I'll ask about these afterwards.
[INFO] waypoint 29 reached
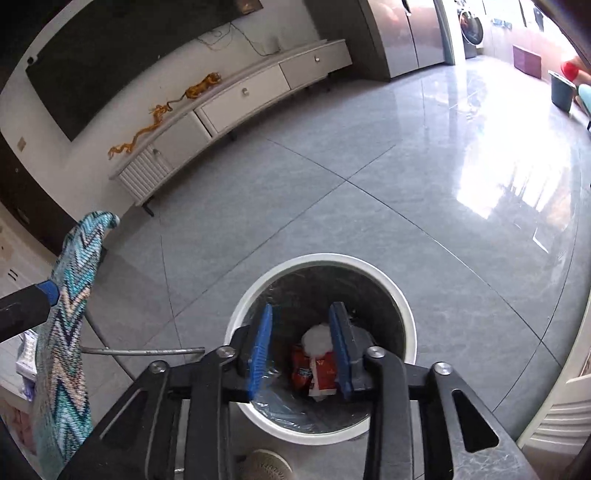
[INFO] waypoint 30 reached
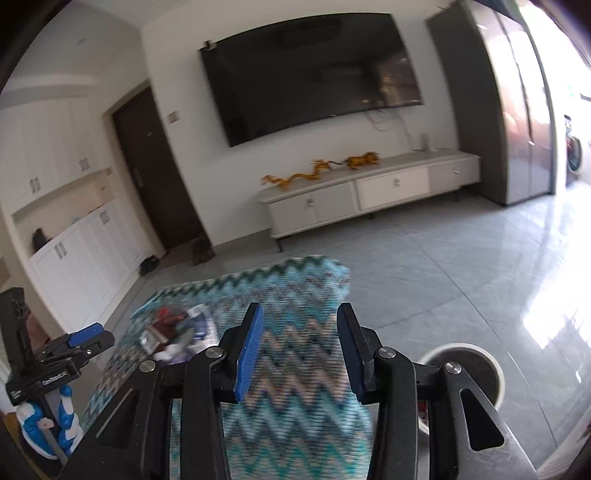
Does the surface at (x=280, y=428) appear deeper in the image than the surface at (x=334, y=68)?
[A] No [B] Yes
A

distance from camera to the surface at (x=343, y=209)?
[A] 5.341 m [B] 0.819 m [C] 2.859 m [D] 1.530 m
D

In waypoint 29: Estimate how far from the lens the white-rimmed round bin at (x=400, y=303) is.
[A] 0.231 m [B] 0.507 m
A

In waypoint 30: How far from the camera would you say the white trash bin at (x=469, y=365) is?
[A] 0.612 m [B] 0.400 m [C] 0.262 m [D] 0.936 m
B

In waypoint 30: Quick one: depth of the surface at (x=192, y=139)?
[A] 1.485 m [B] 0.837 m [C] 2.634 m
A

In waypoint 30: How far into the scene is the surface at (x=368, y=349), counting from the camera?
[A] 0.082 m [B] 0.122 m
A

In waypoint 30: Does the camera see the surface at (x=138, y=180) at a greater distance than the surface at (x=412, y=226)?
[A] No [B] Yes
B

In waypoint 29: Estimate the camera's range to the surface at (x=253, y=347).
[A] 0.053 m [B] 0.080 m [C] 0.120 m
B

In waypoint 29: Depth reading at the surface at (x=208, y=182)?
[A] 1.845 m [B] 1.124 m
B

